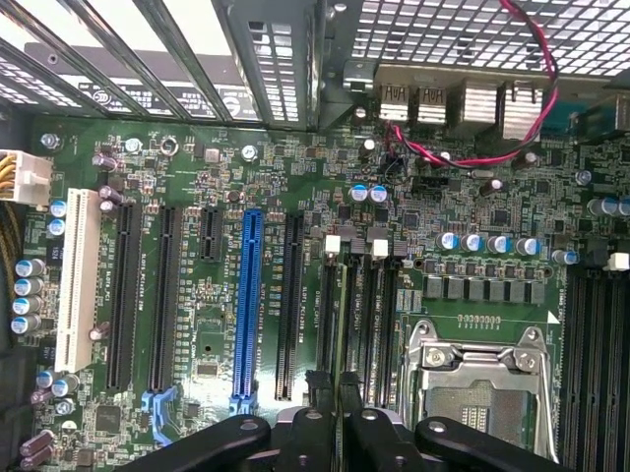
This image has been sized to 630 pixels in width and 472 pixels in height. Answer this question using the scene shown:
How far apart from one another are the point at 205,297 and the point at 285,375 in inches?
2.18

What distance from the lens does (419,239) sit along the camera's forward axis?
0.639 feet

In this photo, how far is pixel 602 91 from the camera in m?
0.17

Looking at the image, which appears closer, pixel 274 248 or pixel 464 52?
pixel 464 52

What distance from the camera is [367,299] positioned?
0.627 feet

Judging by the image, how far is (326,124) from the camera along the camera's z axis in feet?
0.63

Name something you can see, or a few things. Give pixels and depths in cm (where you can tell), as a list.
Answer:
- processor socket [478,389]: 19.1 cm
- ram [340,324]

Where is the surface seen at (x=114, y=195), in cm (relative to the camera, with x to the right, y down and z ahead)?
(-9.6, -2.2, 18.5)

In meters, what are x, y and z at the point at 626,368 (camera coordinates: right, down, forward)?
(0.157, 0.064, 0.193)

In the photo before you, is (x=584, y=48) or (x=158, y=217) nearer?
(x=584, y=48)

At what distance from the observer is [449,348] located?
7.49 inches

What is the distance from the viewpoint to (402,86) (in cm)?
17.6

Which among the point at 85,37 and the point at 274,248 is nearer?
the point at 85,37

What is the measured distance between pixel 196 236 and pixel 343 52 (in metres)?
0.11

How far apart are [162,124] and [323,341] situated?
0.444ft

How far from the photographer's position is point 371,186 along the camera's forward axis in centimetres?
19.5

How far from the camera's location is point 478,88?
0.550 feet

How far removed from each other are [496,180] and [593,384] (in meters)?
0.12
